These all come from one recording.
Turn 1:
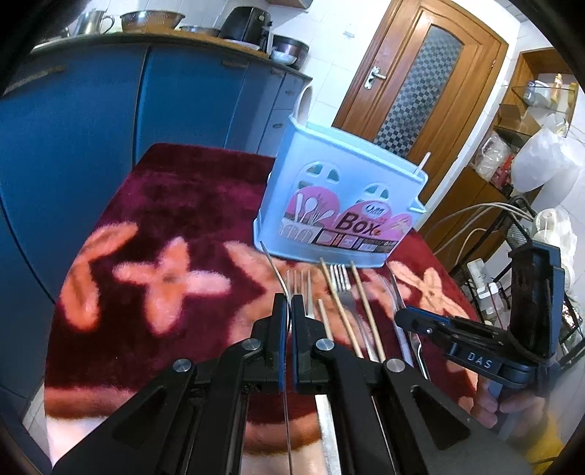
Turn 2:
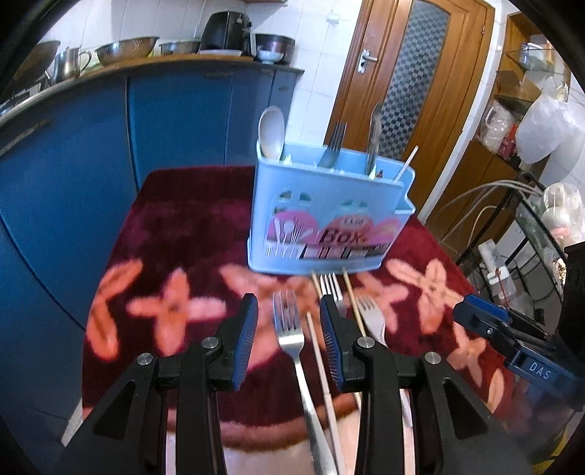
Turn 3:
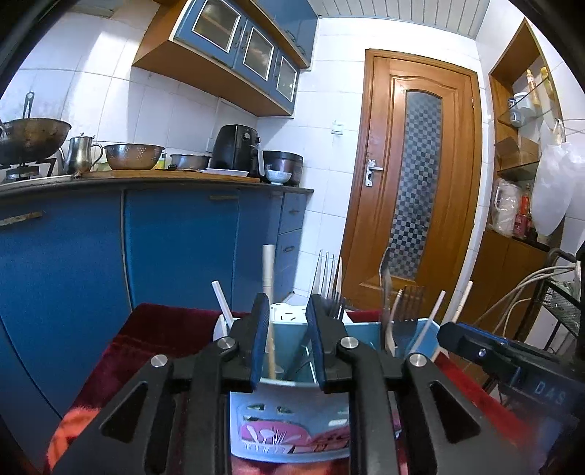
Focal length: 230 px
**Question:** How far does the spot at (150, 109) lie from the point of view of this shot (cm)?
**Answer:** around 76.8 centimeters

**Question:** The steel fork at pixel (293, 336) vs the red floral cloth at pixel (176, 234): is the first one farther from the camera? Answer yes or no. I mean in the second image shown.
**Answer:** no

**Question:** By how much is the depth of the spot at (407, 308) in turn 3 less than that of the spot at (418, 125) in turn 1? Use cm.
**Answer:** 102.9 centimeters

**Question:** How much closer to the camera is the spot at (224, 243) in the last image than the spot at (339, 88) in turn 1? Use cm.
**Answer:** 42.1 centimeters

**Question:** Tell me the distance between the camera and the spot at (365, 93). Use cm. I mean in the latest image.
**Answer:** around 124.2 centimeters

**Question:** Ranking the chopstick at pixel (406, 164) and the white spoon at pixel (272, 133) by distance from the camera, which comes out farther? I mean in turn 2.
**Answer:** the chopstick

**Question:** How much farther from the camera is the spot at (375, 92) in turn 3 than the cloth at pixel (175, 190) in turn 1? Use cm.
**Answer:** 94.5 centimeters

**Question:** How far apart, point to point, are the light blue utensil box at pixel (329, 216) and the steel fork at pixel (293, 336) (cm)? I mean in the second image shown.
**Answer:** around 12.4 centimeters

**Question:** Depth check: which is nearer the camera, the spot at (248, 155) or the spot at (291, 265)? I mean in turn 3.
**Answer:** the spot at (248, 155)

